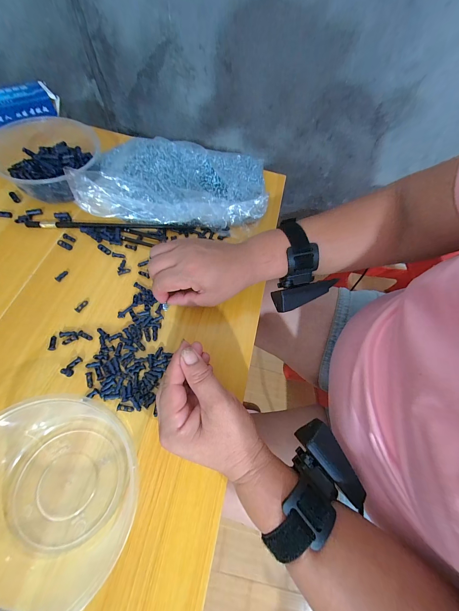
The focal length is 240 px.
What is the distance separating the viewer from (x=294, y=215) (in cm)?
92.1

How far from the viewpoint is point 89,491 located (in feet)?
0.716

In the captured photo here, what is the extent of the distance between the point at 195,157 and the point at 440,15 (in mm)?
591

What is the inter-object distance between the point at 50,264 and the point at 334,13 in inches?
28.99

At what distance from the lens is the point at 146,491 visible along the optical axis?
225 millimetres

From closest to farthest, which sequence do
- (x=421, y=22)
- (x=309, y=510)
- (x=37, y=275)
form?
(x=309, y=510), (x=37, y=275), (x=421, y=22)

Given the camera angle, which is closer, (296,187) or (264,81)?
(264,81)

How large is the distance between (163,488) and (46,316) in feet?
0.755

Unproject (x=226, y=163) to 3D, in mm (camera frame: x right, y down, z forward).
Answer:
(-5, -239, 398)

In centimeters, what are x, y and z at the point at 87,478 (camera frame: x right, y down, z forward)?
(-13.4, 16.3, 22.3)

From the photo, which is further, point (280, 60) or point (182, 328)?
point (280, 60)

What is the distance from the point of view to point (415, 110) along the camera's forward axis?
0.602 meters

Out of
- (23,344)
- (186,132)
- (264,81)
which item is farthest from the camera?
(186,132)

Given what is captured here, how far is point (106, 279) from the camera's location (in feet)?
1.027

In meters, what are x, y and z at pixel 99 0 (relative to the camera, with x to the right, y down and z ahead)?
(-0.298, -0.702, 0.544)

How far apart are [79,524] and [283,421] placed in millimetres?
277

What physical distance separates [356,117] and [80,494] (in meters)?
0.930

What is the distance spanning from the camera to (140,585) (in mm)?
197

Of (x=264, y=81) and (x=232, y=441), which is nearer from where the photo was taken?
(x=232, y=441)

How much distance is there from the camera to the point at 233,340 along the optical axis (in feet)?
0.981

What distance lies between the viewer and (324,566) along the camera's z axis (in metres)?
0.168

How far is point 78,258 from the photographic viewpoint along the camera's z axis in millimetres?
321

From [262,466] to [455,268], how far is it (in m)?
0.220
